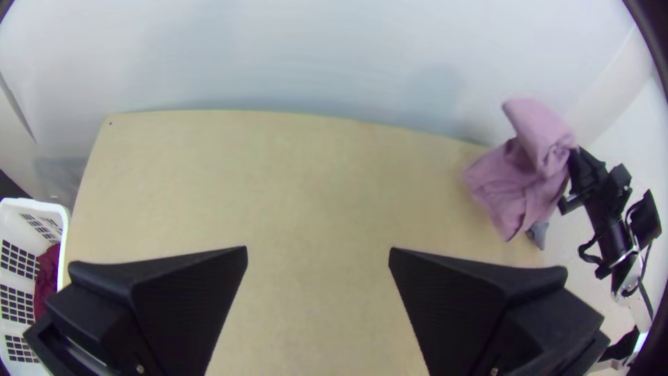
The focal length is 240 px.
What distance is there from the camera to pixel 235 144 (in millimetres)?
407

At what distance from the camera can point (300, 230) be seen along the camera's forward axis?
367 millimetres

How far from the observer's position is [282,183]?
397mm

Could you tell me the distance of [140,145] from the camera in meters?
0.36

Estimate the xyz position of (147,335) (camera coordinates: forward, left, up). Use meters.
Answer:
(0.040, 0.041, -0.035)

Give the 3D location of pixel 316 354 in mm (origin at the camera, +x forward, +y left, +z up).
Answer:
(287, 1, -230)

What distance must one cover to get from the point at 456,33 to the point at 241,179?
0.49m

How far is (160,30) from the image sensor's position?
26.3 centimetres

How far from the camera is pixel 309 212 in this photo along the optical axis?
0.39 m

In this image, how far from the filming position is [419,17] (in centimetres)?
31.2

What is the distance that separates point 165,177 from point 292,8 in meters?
0.34

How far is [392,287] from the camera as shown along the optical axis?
0.36 m

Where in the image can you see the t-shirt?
(518,177)

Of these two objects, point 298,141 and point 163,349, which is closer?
point 163,349

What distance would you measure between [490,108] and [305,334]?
0.73 meters

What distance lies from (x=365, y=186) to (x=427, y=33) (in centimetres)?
32.5

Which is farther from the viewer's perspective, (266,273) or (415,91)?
(415,91)

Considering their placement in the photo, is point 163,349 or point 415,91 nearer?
point 163,349
